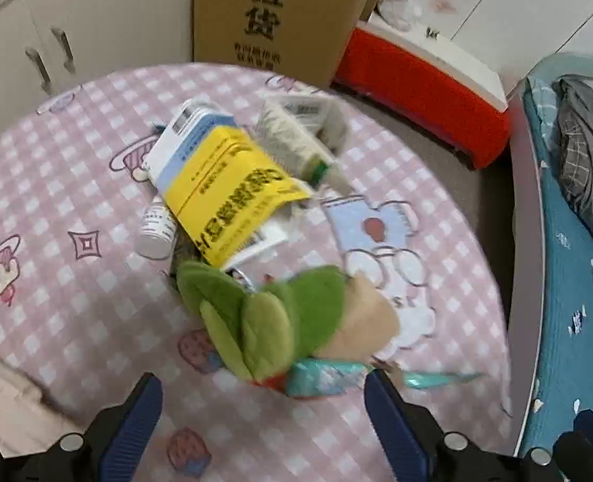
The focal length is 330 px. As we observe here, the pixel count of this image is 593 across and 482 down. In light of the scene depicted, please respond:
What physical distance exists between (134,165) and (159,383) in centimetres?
17.9

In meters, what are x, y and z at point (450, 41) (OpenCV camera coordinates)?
(0.706, -0.924, 1.145)

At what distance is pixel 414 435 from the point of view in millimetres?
73

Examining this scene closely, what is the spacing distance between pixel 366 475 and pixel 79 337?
0.702 ft

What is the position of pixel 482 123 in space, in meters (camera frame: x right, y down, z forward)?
(0.766, -0.505, 1.117)

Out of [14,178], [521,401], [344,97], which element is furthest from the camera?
[344,97]

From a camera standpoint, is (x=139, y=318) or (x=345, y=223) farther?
(x=345, y=223)

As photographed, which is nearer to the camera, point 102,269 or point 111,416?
point 111,416

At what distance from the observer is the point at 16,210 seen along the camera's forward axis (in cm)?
18.6

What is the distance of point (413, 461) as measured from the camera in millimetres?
67

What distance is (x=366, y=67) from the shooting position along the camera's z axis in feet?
3.732

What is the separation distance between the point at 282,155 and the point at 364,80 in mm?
1220

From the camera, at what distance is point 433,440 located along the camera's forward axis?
0.071 meters

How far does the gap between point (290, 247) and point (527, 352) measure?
0.801 m

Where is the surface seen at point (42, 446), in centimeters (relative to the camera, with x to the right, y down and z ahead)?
(-15.0, 11.7, 11.8)

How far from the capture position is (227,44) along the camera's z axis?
86.8cm

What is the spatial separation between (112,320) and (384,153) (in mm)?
255

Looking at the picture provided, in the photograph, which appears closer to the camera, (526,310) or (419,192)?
(419,192)

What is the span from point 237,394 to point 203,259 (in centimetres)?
8.5

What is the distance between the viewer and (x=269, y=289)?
0.439 feet

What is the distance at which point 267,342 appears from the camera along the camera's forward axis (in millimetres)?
136

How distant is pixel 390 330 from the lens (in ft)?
0.657

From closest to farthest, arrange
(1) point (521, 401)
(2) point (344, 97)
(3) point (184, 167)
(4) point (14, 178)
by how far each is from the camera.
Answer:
(3) point (184, 167) → (4) point (14, 178) → (1) point (521, 401) → (2) point (344, 97)
